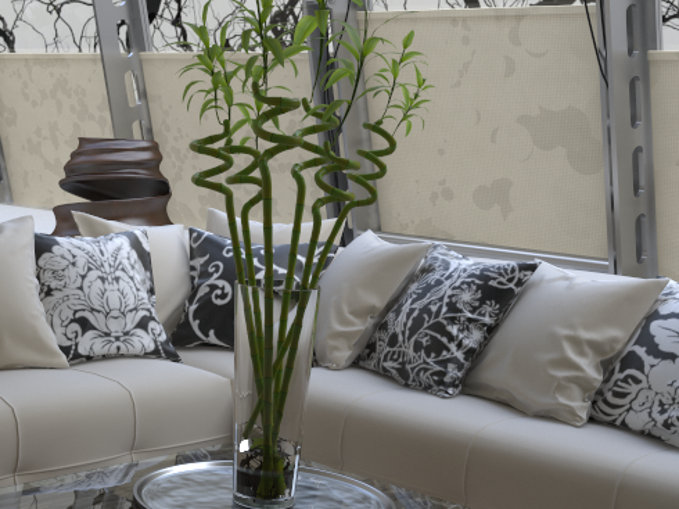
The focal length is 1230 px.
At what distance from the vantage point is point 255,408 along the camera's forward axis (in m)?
2.82

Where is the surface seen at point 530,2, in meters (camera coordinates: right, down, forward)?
(0.83, -1.11, 5.50)

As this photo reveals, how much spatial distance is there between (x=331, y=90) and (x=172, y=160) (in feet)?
4.73

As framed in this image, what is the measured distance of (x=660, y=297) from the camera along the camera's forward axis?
3912mm

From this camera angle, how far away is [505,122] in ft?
18.7

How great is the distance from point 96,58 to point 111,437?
402 centimetres

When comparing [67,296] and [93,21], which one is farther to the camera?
[93,21]

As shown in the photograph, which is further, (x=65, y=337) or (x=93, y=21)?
(x=93, y=21)

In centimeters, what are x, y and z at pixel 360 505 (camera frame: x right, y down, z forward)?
(5, 60, 296)

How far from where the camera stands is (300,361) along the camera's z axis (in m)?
2.83

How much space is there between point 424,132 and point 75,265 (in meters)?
2.32

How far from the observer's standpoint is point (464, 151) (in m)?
5.88

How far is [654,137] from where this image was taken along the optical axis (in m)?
5.28

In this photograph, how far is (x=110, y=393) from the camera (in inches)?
150

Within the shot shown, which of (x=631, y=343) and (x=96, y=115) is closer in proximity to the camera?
(x=631, y=343)

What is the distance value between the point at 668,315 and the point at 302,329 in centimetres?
143

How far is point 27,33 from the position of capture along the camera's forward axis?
774cm

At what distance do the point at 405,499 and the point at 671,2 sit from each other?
2886 mm

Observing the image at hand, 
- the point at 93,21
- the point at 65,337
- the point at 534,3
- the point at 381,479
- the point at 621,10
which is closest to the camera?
the point at 381,479

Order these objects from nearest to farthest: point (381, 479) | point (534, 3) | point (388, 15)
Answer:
point (381, 479)
point (534, 3)
point (388, 15)

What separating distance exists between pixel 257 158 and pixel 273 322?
0.41 m

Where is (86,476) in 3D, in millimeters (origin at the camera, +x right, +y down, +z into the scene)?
(-621, 546, 2986)

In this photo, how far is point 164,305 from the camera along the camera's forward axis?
4558 mm
